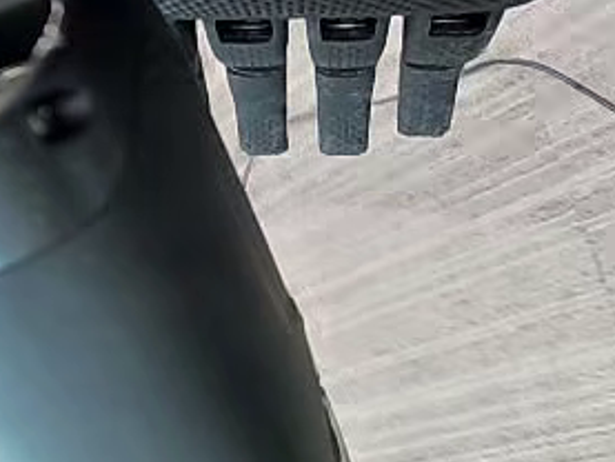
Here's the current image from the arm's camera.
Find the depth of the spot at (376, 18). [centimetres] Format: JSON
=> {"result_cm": 11.8}
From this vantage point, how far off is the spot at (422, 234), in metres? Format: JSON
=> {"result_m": 0.743}
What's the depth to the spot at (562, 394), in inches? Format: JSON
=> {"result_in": 24.7}
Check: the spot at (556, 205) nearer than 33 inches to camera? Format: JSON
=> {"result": true}
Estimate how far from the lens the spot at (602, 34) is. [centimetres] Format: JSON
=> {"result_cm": 64.4}
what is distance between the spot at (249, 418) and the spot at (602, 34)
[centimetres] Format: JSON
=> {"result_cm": 68.2}
